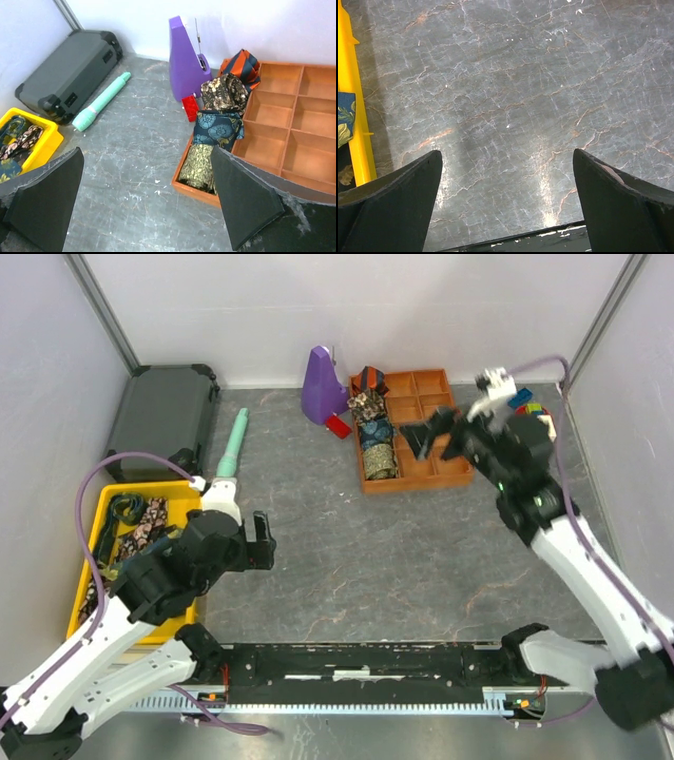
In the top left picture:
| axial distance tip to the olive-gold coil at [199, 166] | 4.5 inches |
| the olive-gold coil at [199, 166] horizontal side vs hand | Right |
